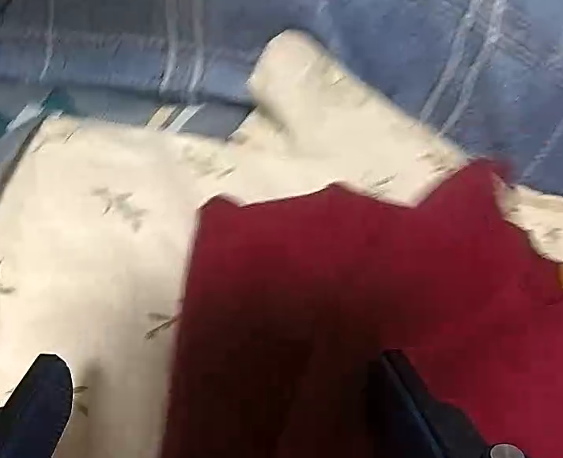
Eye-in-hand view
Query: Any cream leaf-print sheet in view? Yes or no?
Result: yes
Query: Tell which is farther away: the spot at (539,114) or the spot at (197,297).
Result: spot at (539,114)
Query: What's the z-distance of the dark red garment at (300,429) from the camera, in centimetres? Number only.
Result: 11.6
